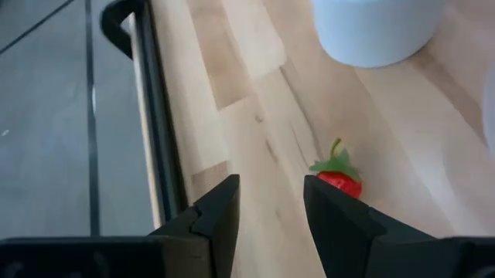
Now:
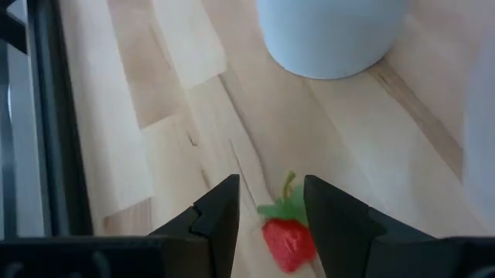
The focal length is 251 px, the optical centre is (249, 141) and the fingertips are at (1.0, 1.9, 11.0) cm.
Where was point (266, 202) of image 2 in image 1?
[317, 163]
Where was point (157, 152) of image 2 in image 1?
[231, 127]
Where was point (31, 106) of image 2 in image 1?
[140, 99]
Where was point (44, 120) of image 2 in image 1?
[152, 111]
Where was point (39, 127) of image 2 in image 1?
[147, 116]
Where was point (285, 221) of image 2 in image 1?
[332, 173]
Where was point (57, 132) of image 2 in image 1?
[159, 115]
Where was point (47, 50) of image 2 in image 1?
[151, 58]
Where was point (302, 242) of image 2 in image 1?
[345, 187]
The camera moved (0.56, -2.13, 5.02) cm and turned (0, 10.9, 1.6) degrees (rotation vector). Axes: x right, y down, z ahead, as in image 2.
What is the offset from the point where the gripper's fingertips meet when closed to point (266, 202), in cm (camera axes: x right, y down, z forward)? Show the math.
In image 1: (317, 163)
Lens distortion: small
With the camera's turn undone = (317, 163) rotated by (0, -10.9, -1.6) degrees = (268, 161)
Shift in y = 161 - 202 = -41 px
Pixels from centre = 161 - 141 = 20 px
Depth = (focal length * move down - pixels from centre * move ahead) / shift = (251 * (-2.13) - 20 * 5.02) / (-41) = (-534.63 - 100.4) / (-41) = -635.03 / (-41) = 15.5 cm
Right of the camera = (x - centre x) * depth / focal length = (266 - 249) * 15.5 / 251 = 1.0 cm
Down from the camera = (y - centre y) * depth / focal length = (202 - 141) * 15.5 / 251 = 3.8 cm
Offset = (right, down, depth) - fingertips = (1.0, 3.8, 15.5) - (1.0, 1.9, 11.0) = (0.0, 1.9, 4.5) cm
If I closed now, would that point be between the fingertips? no
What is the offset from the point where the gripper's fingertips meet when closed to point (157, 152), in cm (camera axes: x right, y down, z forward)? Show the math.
In image 1: (231, 127)
Lens distortion: small
With the camera's turn undone = (231, 127) rotated by (0, -10.9, -1.6) degrees = (181, 128)
Shift in x = 181 - 157 = 24 px
Pixels from centre = 181 - 249 = -68 px
Depth = (focal length * move right - pixels from centre * move ahead) / shift = (251 * 0.56 - (-68) * 5.02) / 24 = (140.56 - (-341.36)) / 24 = 481.92 / 24 = 20.1 cm
Right of the camera = (x - centre x) * depth / focal length = (157 - 249) * 20.1 / 251 = -7.4 cm
Down from the camera = (y - centre y) * depth / focal length = (152 - 141) * 20.1 / 251 = 0.9 cm
Offset = (right, down, depth) - fingertips = (-7.4, 0.9, 20.1) - (1.0, 1.9, 11.0) = (-8.4, -1.0, 9.1) cm
If I closed now, would that point be between the fingertips? no
